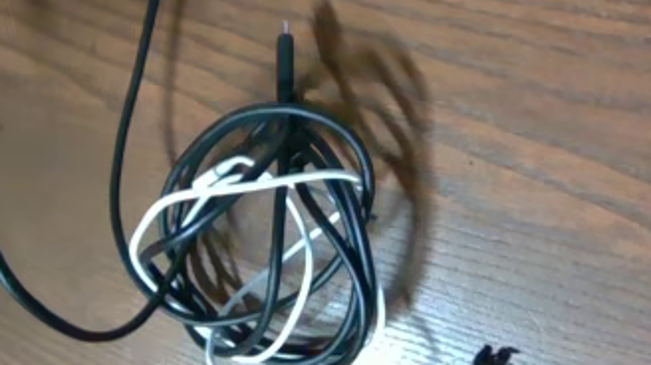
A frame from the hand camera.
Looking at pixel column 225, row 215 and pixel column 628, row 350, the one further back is pixel column 225, row 215.
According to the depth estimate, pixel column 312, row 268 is 27.5 cm from the camera.
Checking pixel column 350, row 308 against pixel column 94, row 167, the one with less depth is pixel column 350, row 308.
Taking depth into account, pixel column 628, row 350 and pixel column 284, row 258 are 14.5 cm apart.
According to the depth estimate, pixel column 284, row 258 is 29.1 cm from the camera.
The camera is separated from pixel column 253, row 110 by 26.5 cm.
